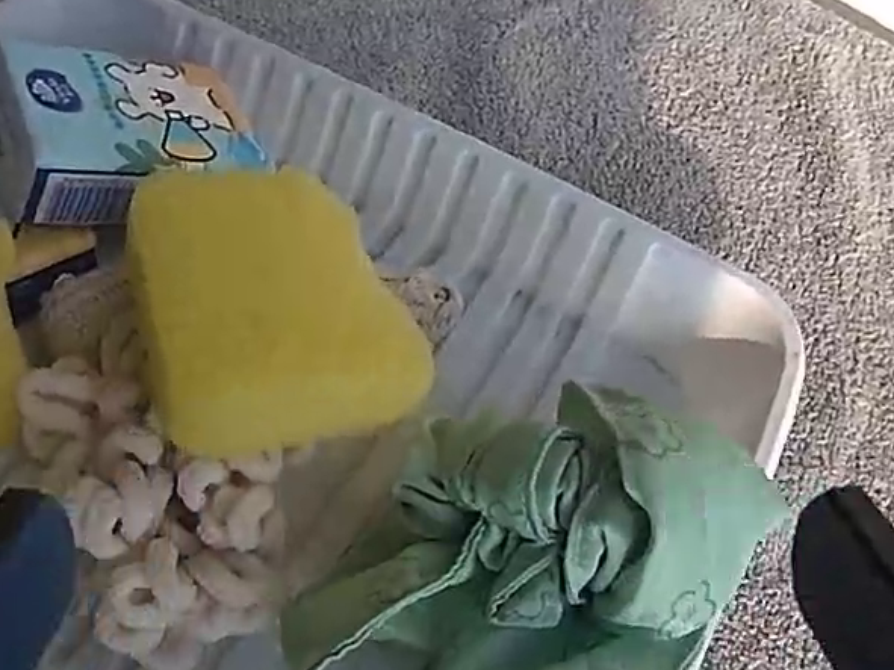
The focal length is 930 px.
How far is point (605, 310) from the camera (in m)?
0.263
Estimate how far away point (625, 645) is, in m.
0.165
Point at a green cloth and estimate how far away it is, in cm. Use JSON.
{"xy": [557, 570], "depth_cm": 17.6}
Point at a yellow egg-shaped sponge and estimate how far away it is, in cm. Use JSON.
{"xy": [271, 324], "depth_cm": 18.9}
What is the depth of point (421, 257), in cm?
27.4
